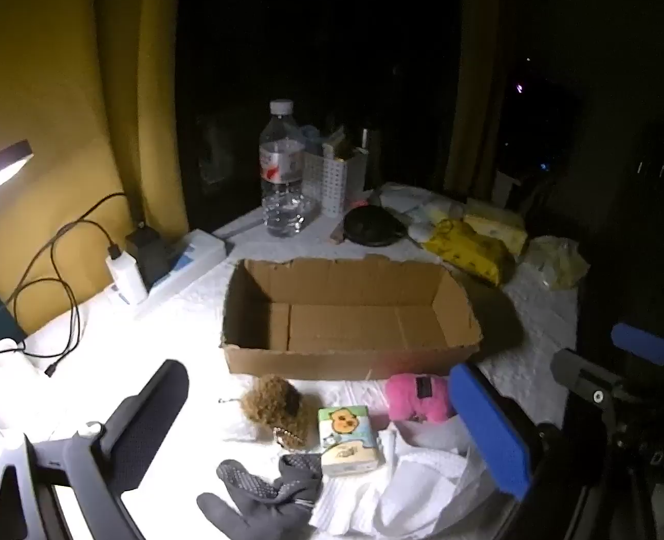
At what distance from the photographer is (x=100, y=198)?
290 mm

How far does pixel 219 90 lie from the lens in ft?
1.492

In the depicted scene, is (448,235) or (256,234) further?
(256,234)

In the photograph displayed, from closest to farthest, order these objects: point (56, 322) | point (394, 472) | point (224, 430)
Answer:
1. point (394, 472)
2. point (224, 430)
3. point (56, 322)

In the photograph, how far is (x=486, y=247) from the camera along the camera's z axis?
46.5 cm

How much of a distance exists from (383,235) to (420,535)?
42.4 cm

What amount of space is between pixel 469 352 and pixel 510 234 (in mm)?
297

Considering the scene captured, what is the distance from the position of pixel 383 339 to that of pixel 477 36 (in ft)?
2.739

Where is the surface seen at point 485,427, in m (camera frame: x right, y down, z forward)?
(0.049, 0.049, 0.082)

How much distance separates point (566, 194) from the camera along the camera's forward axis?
5.489 ft

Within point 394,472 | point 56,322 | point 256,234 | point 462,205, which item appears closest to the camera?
point 394,472

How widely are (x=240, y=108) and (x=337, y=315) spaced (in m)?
0.420

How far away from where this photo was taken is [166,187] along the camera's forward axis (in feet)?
1.222

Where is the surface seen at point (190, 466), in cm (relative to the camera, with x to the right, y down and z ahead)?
(-12.8, 18.2, 22.7)

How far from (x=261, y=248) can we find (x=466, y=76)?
2.380 feet

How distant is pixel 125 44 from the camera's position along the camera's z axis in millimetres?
211

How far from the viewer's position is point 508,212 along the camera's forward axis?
527 millimetres

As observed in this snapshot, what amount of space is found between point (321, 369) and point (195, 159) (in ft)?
1.307

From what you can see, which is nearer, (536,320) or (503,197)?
(536,320)

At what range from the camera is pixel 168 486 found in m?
0.206

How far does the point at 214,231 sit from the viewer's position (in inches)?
20.54

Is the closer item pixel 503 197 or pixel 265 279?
pixel 265 279

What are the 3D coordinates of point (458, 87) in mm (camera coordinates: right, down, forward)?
(358, -506, 720)
